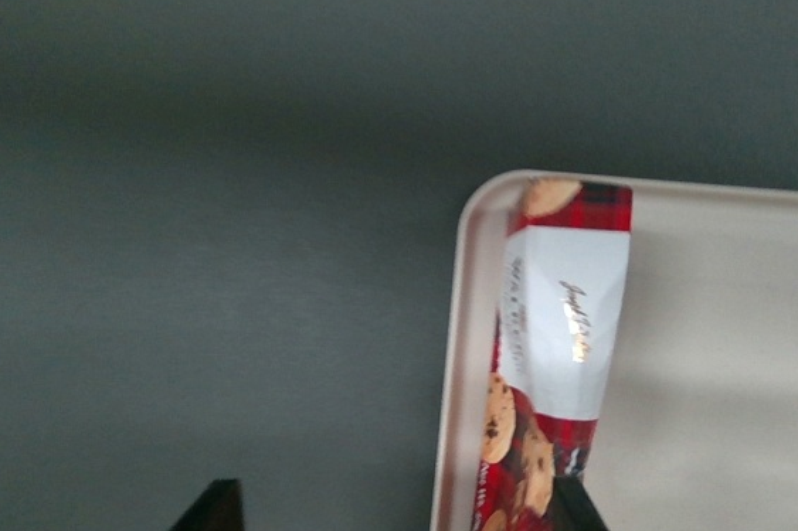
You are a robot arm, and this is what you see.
Distance from the fingertips to the tray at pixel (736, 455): 209 mm.
